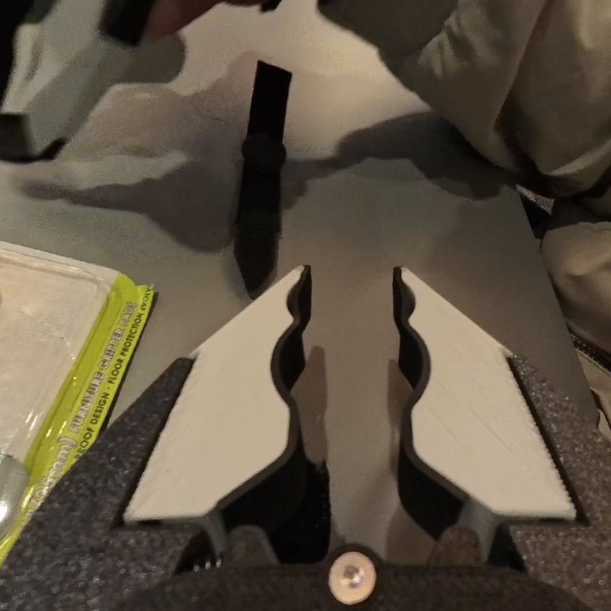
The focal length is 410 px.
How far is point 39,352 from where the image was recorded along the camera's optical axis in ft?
0.562

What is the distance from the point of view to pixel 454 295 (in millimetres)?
236

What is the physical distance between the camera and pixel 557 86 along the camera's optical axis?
0.765 ft

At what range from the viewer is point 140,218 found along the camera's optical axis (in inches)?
8.41

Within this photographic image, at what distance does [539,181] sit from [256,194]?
220 mm

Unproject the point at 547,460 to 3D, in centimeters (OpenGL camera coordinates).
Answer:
(4.2, -2.7, -6.5)

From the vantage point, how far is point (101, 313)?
0.184 m

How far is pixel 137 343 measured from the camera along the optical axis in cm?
18.3

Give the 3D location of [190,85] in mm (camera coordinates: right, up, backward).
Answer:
(-67, 136, -269)

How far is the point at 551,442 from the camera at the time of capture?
0.068 metres

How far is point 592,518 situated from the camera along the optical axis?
0.056 m

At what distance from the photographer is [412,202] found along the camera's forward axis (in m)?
0.266

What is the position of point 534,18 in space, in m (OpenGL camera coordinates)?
(0.123, 0.152, -0.205)
